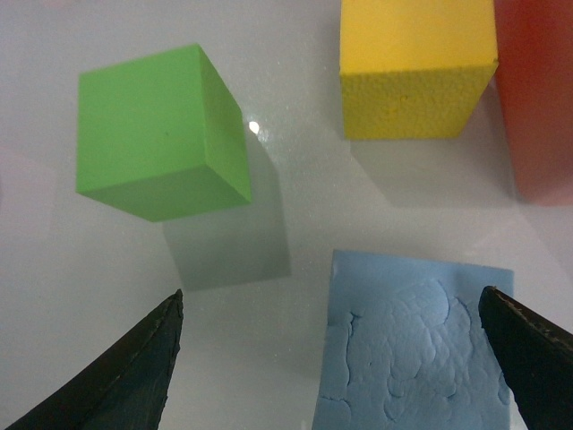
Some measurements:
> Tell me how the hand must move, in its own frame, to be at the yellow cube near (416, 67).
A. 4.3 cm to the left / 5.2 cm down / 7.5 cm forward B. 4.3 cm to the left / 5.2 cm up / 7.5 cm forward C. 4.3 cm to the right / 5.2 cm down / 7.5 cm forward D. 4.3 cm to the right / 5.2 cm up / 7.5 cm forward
D
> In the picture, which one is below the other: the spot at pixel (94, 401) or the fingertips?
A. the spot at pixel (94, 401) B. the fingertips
A
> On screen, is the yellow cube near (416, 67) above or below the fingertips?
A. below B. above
B
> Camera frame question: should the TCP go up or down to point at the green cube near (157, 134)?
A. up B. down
A
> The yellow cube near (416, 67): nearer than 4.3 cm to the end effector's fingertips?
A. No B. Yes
A
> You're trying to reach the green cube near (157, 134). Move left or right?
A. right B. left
B
